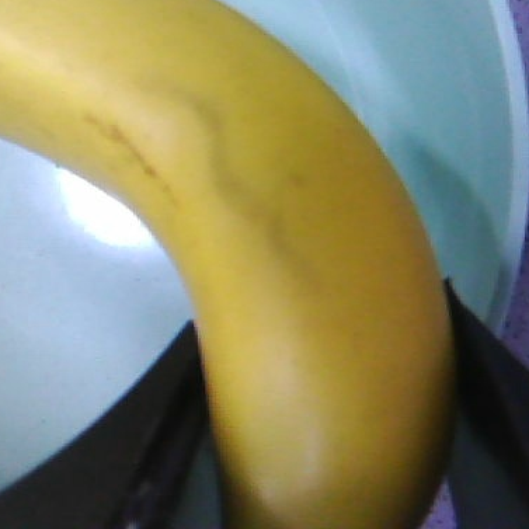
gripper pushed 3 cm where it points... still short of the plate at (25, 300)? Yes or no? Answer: yes
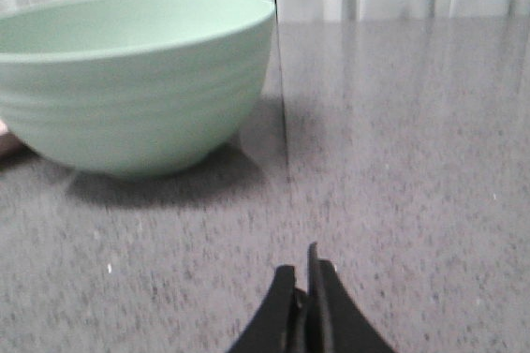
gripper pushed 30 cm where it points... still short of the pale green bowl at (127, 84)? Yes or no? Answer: no
